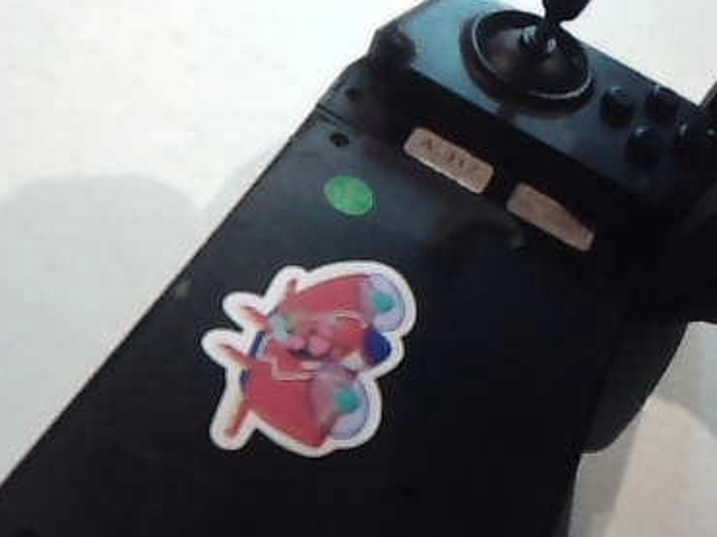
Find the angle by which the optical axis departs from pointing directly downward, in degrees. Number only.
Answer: 40
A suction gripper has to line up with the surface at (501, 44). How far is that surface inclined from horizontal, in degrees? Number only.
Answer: 10
